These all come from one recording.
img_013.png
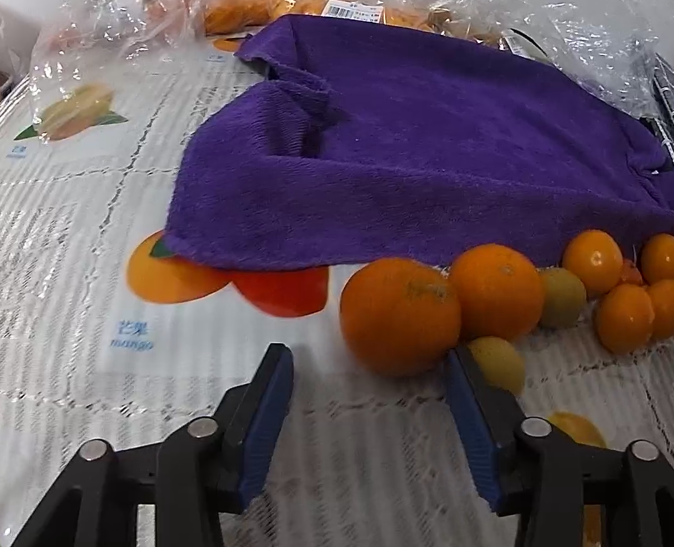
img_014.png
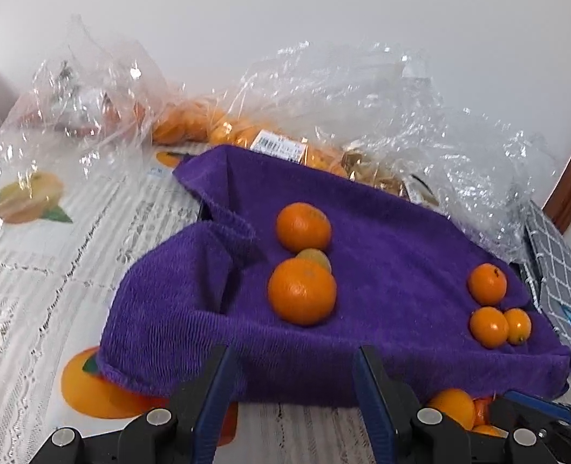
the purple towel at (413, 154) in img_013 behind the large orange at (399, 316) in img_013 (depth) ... 9 centimetres
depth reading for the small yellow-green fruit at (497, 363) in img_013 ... 12 centimetres
